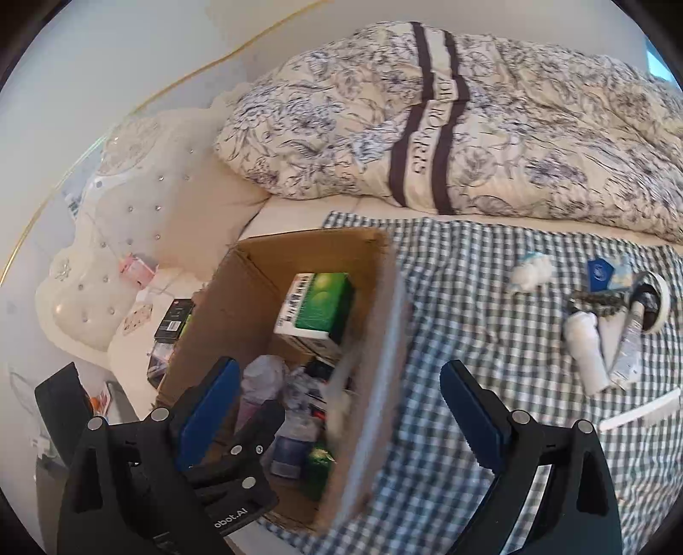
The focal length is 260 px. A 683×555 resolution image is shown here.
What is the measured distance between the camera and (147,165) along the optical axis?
73.1 cm

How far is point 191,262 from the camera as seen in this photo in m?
0.67

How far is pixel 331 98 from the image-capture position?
53.7 centimetres

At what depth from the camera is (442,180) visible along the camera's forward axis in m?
0.39

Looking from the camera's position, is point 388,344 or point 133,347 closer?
point 388,344

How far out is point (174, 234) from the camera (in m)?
0.73

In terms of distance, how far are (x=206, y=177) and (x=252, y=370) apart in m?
0.67

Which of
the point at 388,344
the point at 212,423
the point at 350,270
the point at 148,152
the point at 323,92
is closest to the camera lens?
the point at 212,423

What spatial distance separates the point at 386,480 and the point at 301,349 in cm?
18.5

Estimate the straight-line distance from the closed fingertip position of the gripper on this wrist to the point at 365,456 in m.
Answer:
0.11

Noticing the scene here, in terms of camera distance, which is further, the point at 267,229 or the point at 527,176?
the point at 267,229

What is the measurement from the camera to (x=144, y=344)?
0.58 m

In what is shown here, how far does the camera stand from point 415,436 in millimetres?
236

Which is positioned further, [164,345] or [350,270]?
[164,345]

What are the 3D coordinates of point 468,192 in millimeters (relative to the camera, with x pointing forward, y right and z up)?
(368, 205, 149)

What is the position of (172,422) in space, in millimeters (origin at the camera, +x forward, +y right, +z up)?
(64, -54, -44)

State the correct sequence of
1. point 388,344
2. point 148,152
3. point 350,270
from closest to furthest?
point 388,344 < point 350,270 < point 148,152

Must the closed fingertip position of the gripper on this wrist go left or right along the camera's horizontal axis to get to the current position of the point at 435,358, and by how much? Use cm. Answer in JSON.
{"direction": "right", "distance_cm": 10.9}

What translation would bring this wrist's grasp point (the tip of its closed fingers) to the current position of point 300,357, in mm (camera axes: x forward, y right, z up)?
(221, -55, -62)

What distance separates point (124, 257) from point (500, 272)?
3.570ft

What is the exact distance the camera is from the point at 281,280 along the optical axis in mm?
353

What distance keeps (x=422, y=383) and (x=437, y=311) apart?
3.78 inches

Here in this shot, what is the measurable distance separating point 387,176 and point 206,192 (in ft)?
1.86

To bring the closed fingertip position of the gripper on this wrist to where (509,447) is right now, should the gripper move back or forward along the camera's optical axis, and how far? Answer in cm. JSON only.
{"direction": "back", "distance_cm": 7.3}

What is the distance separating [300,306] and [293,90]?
23.85 inches

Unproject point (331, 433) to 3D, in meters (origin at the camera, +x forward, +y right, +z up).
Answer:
(0.244, -0.009, -0.154)

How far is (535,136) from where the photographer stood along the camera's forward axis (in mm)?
335
